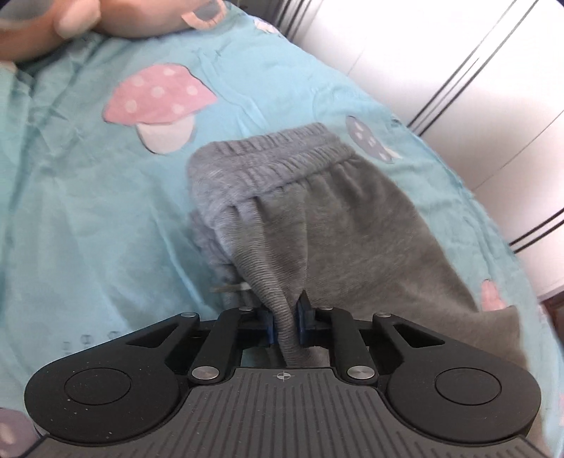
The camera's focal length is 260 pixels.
1. Let me know the depth of the light blue bedsheet at (88, 218). (Unit: centimeters) Tell me briefly.
The light blue bedsheet at (88, 218) sits about 15.7 centimeters away.
2. Which is nearer to the camera, would you say: pixel (134, 192) or pixel (141, 49)? Tell me briefly.
pixel (134, 192)
3. Can you tell how far pixel (473, 253) is from the camera in centimeters? Tell me briefly.
Maybe 32.8 centimeters.
4. What's the distance between pixel (387, 133) and pixel (134, 192) in centimeters? Tell me briefly.
Close to 38.7 centimeters.
5. Find the depth of pixel (99, 289). (Unit: centimeters) Tell me briefly.
Roughly 13.8 centimeters.
